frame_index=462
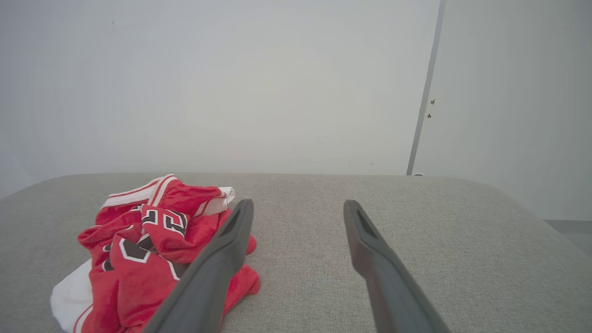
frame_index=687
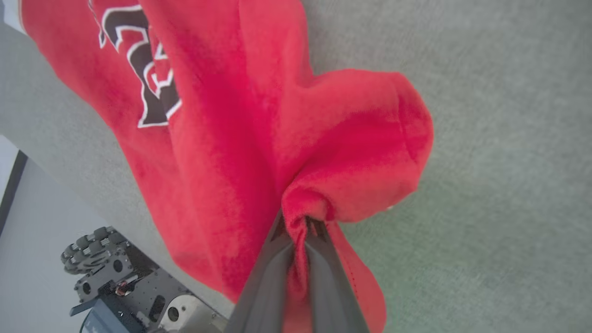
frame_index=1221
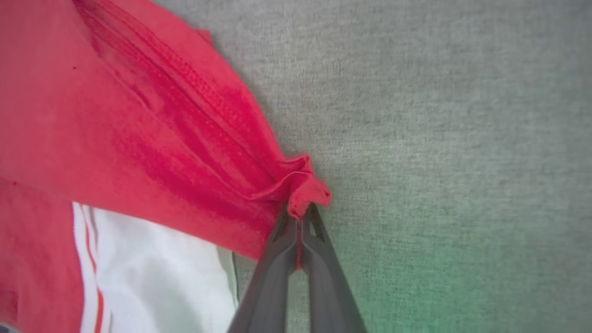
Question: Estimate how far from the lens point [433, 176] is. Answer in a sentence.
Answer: It's roughly 0.071 m from the lens.

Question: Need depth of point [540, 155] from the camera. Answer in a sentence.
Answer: It's about 0.065 m away.

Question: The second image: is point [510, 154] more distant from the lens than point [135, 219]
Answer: no

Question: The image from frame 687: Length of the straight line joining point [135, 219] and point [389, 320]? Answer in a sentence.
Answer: I get 0.183 m.

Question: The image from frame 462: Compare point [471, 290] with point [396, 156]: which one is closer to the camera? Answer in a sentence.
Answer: Point [471, 290] is closer.

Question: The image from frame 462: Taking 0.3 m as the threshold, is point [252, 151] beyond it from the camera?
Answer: yes

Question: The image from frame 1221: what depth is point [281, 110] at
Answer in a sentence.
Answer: I'd say 0.084 m.

